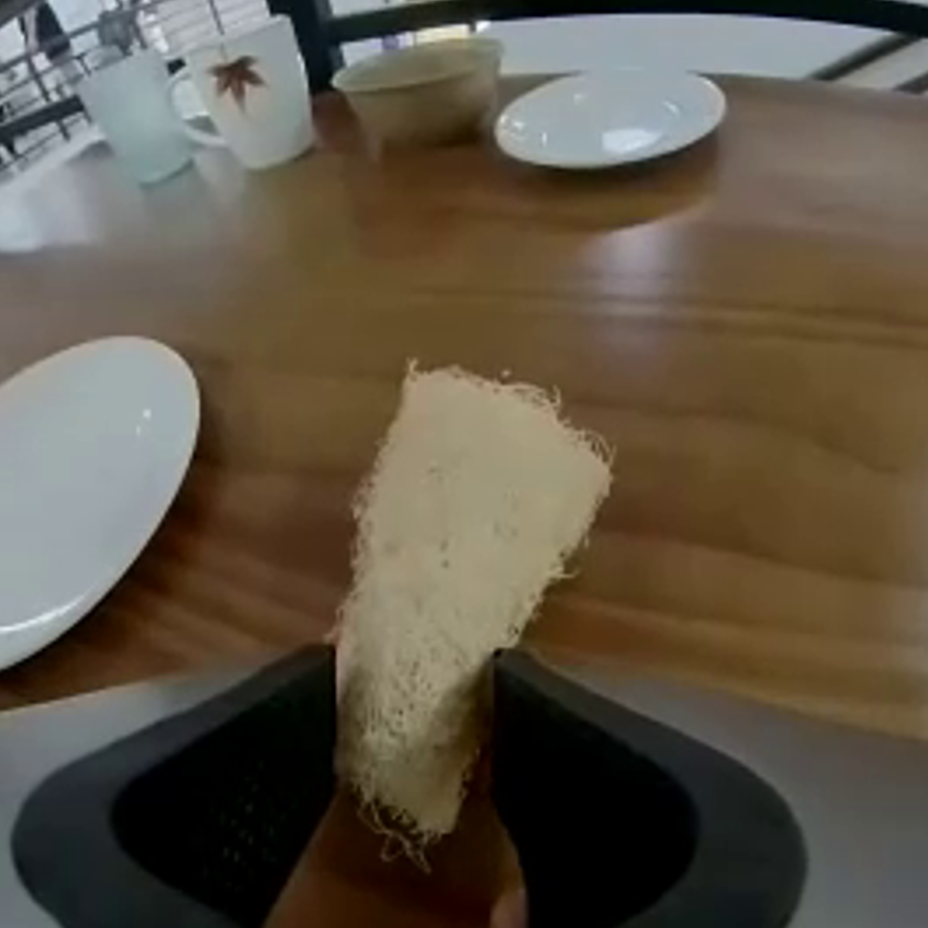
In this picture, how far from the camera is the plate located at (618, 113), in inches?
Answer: It's roughly 11.6 in from the lens.
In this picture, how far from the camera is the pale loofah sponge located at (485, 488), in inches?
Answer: It's roughly 4.2 in from the lens.
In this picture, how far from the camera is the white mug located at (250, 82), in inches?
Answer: It's roughly 12.0 in from the lens.
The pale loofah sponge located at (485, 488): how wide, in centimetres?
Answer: Something like 3.7 cm.
